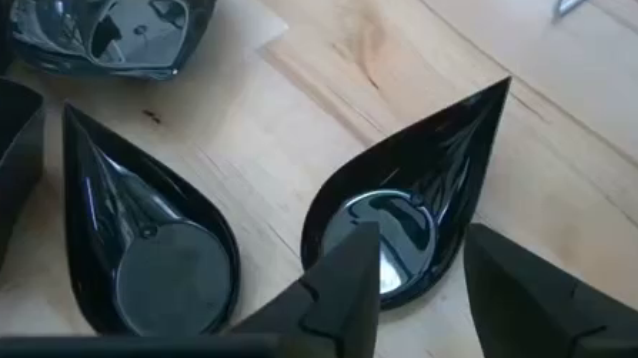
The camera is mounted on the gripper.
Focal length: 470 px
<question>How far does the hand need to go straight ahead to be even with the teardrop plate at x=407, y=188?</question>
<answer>around 6.1 cm</answer>
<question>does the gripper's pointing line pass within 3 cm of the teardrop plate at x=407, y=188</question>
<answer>yep</answer>
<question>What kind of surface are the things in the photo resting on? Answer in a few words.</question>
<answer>A light wooden surface</answer>
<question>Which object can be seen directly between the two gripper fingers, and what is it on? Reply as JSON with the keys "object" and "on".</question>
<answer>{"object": "black teardrop-shaped dish", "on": "wooden surface"}</answer>
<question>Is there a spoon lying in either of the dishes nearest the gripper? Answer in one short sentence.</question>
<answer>No, there is no spoon in either of them.</answer>
